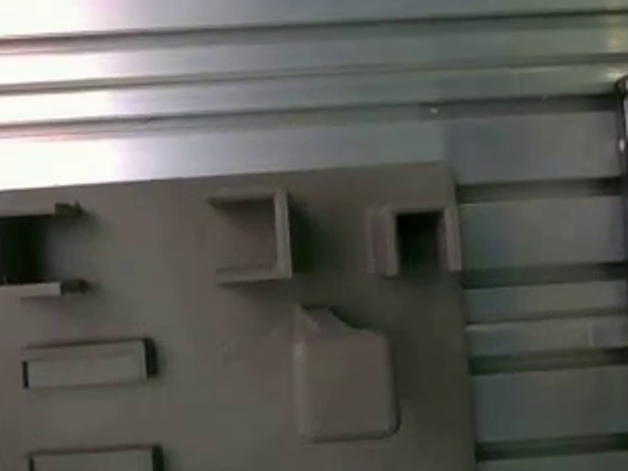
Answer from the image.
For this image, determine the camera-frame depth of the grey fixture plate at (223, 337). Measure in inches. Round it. Maybe 14 in.
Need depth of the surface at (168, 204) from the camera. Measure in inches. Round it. Approximately 14 in.
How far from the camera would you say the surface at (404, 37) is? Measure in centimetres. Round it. Roughly 38 cm.
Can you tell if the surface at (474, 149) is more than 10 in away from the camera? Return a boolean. true
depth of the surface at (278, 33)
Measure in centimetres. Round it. It's 37 cm away.
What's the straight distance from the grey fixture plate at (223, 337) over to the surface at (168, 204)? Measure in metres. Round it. Somewhere around 0.06 m.
